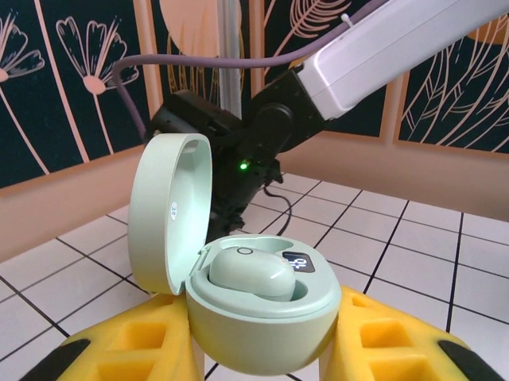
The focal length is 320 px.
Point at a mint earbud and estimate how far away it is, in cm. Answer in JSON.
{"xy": [250, 274], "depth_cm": 7.1}
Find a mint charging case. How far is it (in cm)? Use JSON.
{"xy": [262, 317], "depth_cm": 6.3}
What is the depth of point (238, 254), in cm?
7.6
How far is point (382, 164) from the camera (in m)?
0.741
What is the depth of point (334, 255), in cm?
49.9
